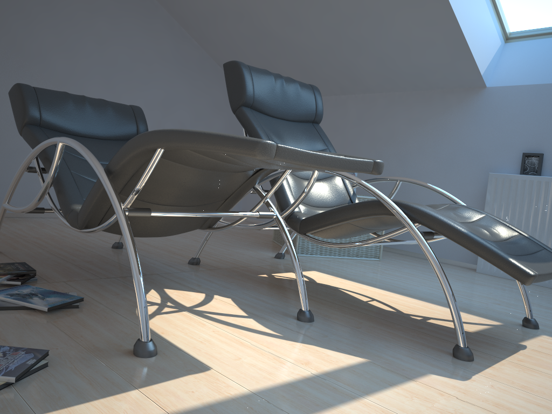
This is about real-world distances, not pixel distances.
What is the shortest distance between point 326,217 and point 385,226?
31 centimetres

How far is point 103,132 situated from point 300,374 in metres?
1.93

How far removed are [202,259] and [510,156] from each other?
253 cm

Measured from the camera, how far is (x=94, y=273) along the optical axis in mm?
2473

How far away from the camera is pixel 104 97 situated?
4.64 metres

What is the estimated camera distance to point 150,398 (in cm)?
122

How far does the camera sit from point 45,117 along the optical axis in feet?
8.31

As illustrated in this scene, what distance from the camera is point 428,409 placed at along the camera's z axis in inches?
51.9

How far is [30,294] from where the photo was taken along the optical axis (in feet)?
6.23

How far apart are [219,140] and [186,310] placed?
0.92 metres

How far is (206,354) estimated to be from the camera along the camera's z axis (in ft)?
5.07

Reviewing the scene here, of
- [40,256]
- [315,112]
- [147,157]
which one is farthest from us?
[315,112]

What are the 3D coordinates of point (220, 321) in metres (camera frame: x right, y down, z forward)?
(-0.22, 0.46, 1.90)

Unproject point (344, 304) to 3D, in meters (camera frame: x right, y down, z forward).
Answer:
(0.34, 0.48, 2.38)

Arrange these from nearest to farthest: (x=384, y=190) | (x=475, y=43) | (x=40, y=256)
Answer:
(x=40, y=256) → (x=475, y=43) → (x=384, y=190)

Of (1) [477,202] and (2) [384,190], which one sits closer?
(1) [477,202]

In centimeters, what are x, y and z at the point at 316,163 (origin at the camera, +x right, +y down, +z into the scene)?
(12, -13, 145)

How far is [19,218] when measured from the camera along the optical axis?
417 cm

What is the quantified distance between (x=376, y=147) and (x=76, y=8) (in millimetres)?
3069

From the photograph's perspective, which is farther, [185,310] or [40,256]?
[40,256]

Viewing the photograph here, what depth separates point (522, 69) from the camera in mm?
3816

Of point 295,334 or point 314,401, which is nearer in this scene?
point 314,401

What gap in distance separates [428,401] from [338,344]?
456 mm
